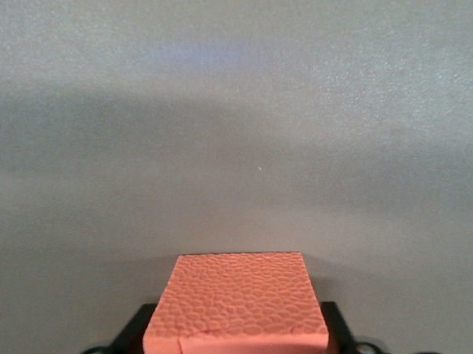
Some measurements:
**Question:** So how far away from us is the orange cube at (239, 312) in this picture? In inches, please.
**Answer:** It's roughly 4.4 inches from the lens.

